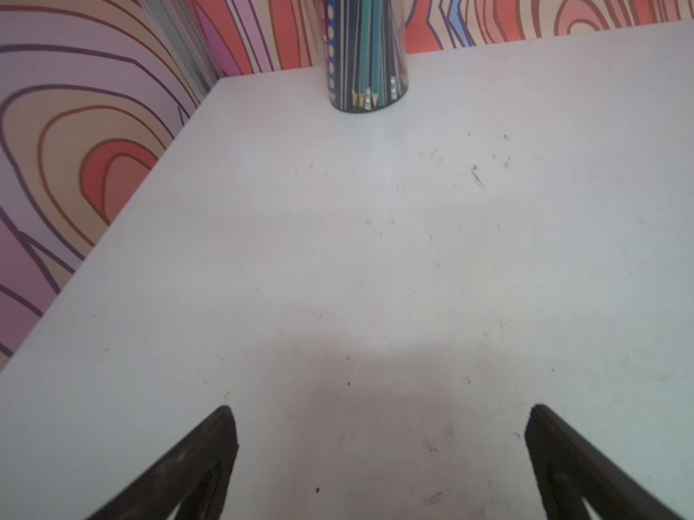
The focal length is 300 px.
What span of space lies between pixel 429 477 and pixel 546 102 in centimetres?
28.4

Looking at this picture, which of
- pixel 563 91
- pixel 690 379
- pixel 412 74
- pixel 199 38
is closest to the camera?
pixel 690 379

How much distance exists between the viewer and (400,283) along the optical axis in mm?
182

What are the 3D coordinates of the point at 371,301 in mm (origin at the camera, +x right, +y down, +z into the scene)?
(16, 23, 181)

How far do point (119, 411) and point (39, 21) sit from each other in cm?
31.5

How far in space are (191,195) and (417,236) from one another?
0.208 meters

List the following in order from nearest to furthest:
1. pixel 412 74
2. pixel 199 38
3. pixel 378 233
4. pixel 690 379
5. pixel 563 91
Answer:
pixel 690 379 < pixel 378 233 < pixel 563 91 < pixel 412 74 < pixel 199 38

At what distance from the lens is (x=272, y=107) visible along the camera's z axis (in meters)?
0.341

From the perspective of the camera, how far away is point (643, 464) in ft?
0.356

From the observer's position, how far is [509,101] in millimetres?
254

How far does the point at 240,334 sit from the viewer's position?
0.192 meters

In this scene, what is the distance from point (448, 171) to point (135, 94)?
14.04 inches

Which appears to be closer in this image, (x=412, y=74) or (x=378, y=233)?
(x=378, y=233)

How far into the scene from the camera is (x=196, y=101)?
17.50 inches

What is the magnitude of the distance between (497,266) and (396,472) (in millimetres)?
116

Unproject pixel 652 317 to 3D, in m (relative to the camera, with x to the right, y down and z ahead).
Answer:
(0.155, 0.028, 0.134)

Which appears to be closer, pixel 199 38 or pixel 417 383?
pixel 417 383

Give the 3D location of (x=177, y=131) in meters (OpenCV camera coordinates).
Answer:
(-0.215, -0.156, 0.415)

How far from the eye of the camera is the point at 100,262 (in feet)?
0.854

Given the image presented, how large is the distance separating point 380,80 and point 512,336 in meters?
0.238

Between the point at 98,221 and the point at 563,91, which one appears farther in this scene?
the point at 98,221

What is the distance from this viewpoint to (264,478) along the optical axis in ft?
0.477

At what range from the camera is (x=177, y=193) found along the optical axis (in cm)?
29.1
